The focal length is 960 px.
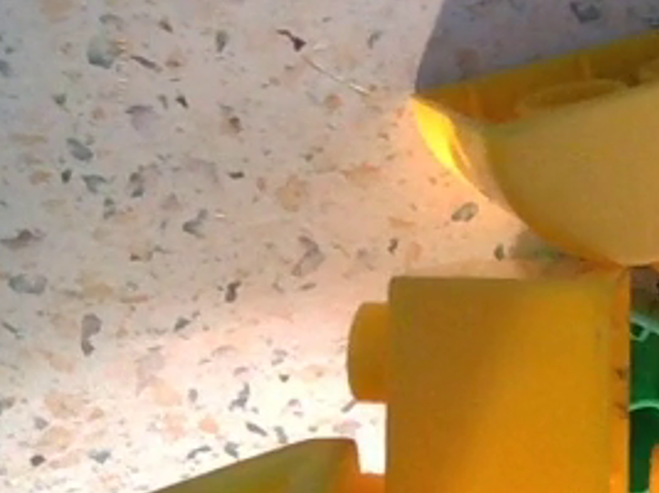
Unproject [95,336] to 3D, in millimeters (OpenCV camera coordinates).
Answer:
(-28, 10, 124)

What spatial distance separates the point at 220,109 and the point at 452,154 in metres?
0.029

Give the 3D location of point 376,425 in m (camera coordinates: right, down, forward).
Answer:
(0.007, 0.024, 0.133)

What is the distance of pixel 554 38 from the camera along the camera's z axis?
122mm

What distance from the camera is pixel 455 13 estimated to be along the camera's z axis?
0.391 feet

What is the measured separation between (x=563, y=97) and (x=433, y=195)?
0.028 meters

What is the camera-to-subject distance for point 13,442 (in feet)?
0.413

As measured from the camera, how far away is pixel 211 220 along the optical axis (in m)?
0.122

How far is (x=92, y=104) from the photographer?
0.380 feet

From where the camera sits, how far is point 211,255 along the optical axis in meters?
0.123

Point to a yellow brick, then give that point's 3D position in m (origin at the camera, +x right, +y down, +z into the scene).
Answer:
(492, 403), at (0.014, 0.013, 0.082)

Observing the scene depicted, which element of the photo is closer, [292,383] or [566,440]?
[566,440]

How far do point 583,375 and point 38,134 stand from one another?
0.227ft

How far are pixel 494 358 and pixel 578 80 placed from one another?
45 millimetres

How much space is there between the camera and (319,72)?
119 millimetres

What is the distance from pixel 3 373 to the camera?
123 millimetres

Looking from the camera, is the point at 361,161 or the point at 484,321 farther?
the point at 361,161
